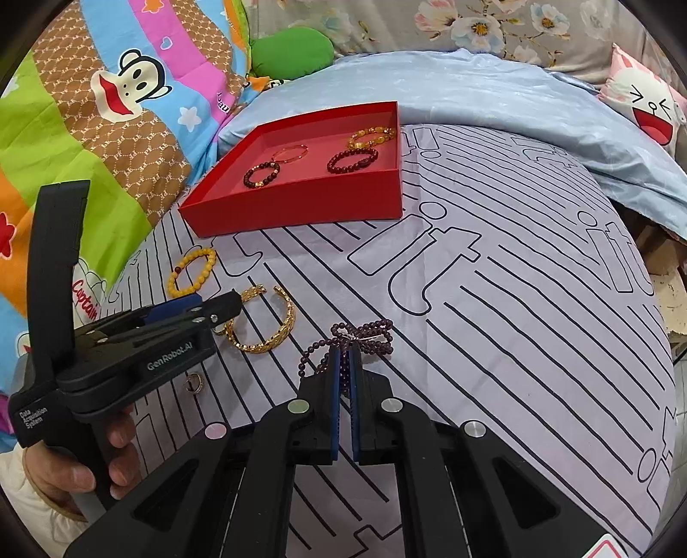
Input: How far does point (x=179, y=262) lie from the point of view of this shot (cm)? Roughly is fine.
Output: Roughly 27 cm
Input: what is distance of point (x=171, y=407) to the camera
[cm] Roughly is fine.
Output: Roughly 17 cm
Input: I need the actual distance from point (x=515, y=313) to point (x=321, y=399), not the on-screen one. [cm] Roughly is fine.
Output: Roughly 14 cm
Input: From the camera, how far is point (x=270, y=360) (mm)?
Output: Roughly 175 mm
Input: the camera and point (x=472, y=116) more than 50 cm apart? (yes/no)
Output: No
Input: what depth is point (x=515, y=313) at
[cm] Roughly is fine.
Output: Roughly 15 cm
